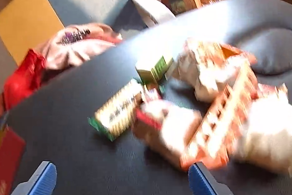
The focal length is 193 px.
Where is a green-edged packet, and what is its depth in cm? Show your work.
Location: (118, 114)
Opposite edges: (98, 132), (146, 88)
Apparent size = √((146 − 98)² + (132 − 88)²) = 65 px
Real size ≈ 9.7 cm
Distance = focal length × real size ÷ apparent size = 193 × 9.7 ÷ 65 = 28.8 cm
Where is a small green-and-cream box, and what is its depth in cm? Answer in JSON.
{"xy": [155, 69], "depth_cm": 30.4}
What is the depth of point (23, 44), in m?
0.958
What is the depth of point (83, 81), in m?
0.439
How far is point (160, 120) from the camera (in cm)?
20.4
